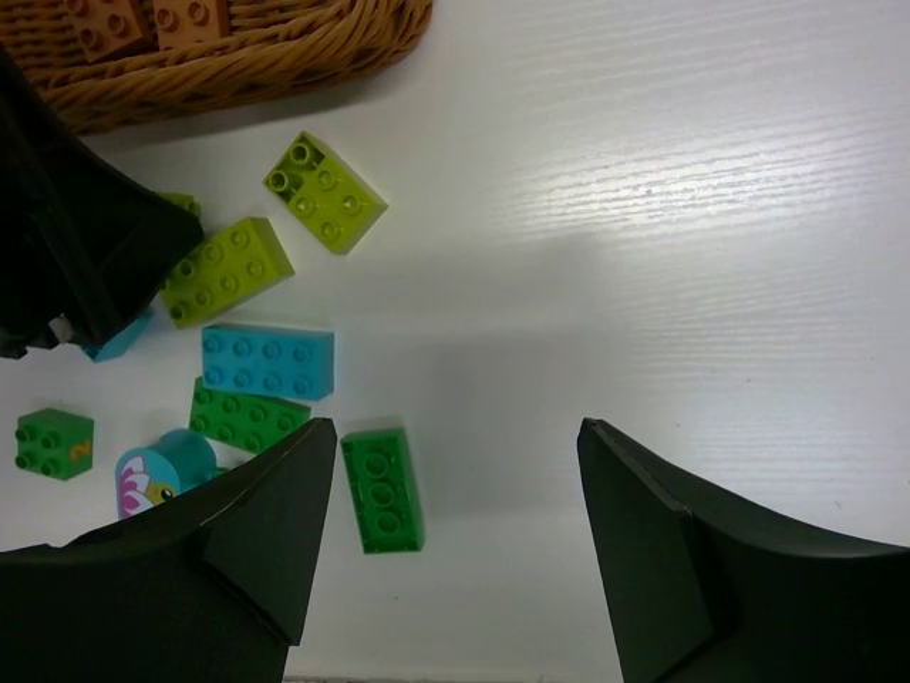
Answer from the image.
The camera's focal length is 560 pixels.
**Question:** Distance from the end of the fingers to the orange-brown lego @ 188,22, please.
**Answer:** I estimate 22.9cm.

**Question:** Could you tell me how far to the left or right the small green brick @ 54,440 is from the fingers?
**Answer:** About 22.1cm left.

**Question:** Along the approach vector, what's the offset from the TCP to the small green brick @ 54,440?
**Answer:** 8.1cm ahead.

